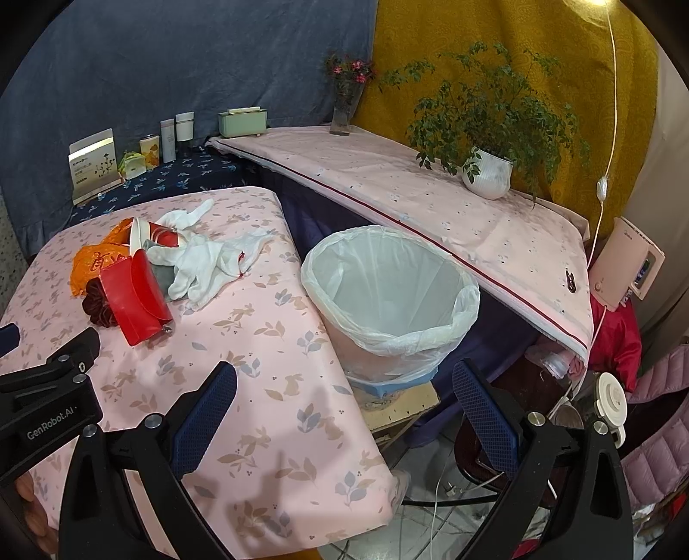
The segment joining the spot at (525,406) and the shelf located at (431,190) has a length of 61.4 centimetres.
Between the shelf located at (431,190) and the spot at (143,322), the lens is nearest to the spot at (143,322).
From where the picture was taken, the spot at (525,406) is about 52.4 centimetres away.
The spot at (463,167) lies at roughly 66.9 centimetres from the camera.
